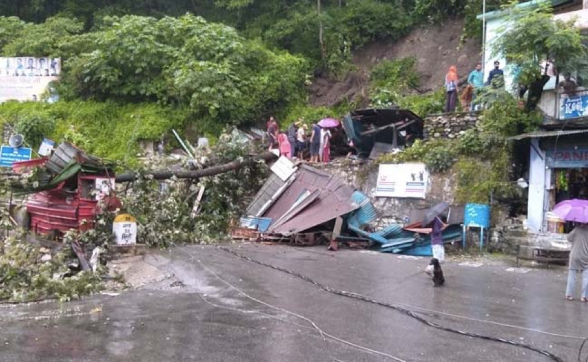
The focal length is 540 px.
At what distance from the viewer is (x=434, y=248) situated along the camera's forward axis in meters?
11.4

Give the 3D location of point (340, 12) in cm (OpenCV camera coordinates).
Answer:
(263, -944, 3053)

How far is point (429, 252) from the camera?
49.1 feet

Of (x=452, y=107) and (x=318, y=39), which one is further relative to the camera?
(x=318, y=39)

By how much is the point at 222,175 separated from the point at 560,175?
10698 millimetres

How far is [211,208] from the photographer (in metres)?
18.5

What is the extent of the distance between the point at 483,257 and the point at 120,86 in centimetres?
1964

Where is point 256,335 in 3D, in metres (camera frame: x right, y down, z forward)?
(-0.50, 2.08, 7.35)

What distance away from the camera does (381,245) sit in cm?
1582

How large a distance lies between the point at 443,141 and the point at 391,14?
15445 millimetres

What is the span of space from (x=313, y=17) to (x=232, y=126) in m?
8.33

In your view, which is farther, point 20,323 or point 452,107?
point 452,107

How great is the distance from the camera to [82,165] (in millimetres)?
13469

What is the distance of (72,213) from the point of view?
13.6 metres

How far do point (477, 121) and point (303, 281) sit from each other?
8.82m

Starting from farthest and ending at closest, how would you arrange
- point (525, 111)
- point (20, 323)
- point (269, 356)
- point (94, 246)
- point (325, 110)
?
point (325, 110)
point (525, 111)
point (94, 246)
point (20, 323)
point (269, 356)

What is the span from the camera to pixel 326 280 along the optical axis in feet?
36.5

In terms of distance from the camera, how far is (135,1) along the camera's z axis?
3472 centimetres

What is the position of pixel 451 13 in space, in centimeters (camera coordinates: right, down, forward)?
(835, -888, 2883)

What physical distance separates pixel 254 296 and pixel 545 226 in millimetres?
9154

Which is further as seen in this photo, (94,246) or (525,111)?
(525,111)

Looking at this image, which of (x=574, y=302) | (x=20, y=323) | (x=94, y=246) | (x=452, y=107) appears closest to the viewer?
(x=20, y=323)

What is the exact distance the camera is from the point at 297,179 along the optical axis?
1848 cm
